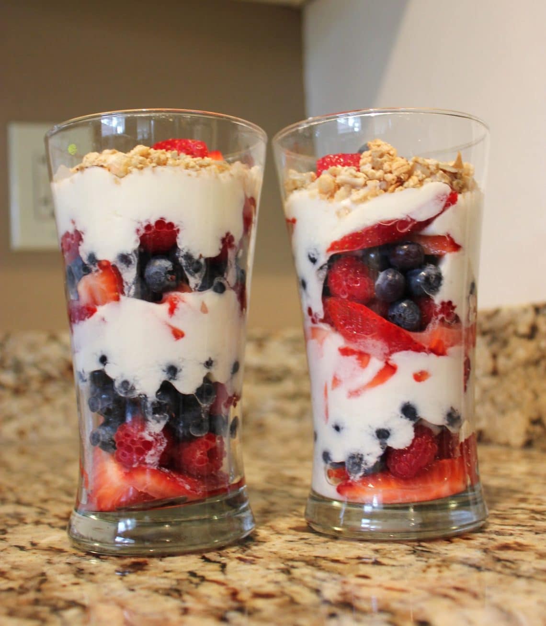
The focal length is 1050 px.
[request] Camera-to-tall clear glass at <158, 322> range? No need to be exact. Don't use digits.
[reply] Fourteen inches
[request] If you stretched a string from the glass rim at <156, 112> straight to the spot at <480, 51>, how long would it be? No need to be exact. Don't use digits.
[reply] Eight inches
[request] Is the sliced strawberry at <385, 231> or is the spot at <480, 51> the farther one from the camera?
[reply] The spot at <480, 51>
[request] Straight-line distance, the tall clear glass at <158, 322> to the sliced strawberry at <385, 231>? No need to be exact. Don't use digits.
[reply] Three inches
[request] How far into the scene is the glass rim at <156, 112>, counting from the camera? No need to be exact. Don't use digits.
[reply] Fourteen inches
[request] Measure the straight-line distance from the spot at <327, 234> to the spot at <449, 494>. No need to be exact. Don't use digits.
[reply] Four inches
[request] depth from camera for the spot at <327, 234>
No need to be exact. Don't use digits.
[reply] Fifteen inches
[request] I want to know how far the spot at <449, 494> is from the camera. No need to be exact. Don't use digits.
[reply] Fourteen inches
